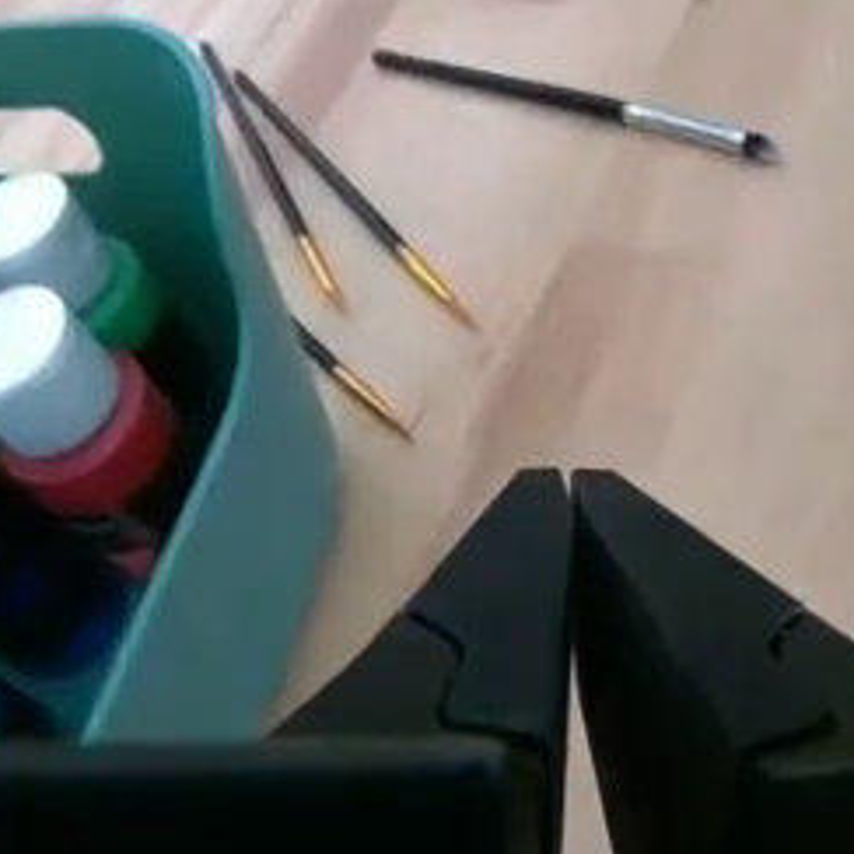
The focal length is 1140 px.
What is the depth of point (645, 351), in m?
0.296
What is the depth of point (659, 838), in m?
0.073
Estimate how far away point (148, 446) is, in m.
0.231
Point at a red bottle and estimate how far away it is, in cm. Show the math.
Position in the image: (78, 414)
Opposite edges: (22, 482), (130, 358)
Span in the image = √((130 − 22)² + (482 − 358)²) = 164 px
Physical span ≈ 3.2 cm
Distance = focal length × physical span ÷ span in the image = 1140 × 3.2 ÷ 164 = 22.2 cm
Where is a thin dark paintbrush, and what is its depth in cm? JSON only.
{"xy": [264, 106], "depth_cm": 40.7}
